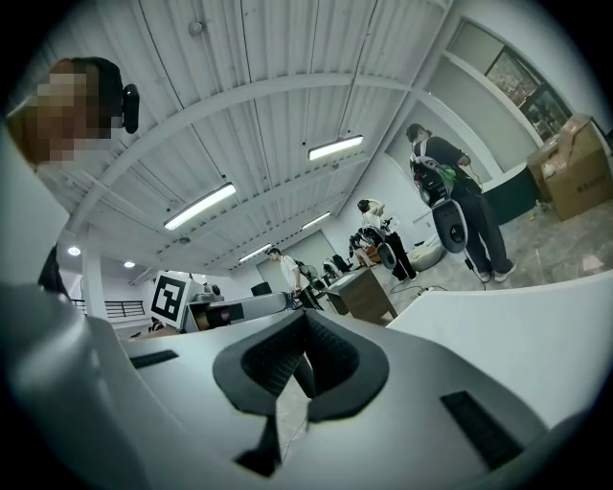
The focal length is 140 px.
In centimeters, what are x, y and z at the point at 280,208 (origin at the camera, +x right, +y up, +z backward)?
(-73.7, 83.3, -363.6)

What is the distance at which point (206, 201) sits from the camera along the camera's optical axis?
1661mm

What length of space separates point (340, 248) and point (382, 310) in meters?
3.337

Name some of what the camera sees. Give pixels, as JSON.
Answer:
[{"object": "bathtub", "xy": [517, 326]}]

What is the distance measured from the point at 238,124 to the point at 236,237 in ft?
9.365

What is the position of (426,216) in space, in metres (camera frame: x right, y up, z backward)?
(2.395, 0.483, -2.456)

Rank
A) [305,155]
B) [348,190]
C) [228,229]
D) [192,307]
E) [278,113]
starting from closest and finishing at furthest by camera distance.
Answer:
[192,307] < [278,113] < [305,155] < [228,229] < [348,190]

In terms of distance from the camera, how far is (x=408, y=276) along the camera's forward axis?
7.481 ft

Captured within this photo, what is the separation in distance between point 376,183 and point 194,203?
421.8 centimetres

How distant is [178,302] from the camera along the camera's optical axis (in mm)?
140

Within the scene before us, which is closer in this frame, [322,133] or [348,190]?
[322,133]

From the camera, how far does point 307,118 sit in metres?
1.737

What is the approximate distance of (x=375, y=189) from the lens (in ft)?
12.817

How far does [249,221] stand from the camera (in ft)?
10.968

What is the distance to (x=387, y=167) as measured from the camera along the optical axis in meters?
3.220

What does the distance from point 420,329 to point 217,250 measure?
14.168 feet

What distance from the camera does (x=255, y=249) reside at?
14.183 feet

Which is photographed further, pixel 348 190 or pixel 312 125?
pixel 348 190
